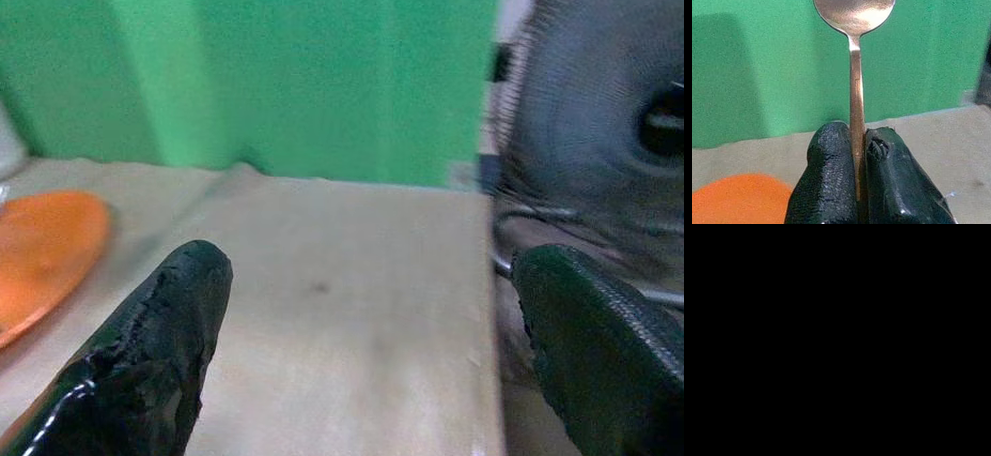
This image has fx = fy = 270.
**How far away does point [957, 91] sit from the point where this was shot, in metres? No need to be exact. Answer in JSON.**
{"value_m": 0.43}

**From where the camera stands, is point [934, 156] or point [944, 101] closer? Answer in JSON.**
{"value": "point [934, 156]"}

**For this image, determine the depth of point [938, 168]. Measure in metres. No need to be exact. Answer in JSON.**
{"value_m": 0.34}

